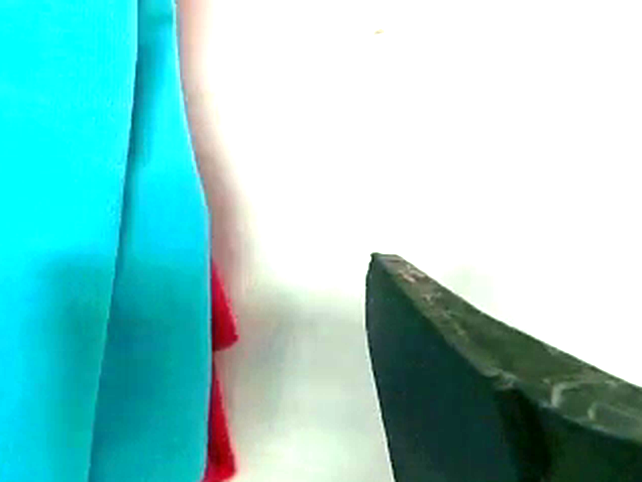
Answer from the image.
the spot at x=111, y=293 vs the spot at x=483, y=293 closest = the spot at x=111, y=293
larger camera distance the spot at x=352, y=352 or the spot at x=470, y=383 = the spot at x=352, y=352
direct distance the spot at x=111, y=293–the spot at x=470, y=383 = 11.1 cm
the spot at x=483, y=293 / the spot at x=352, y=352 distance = 4.0 cm
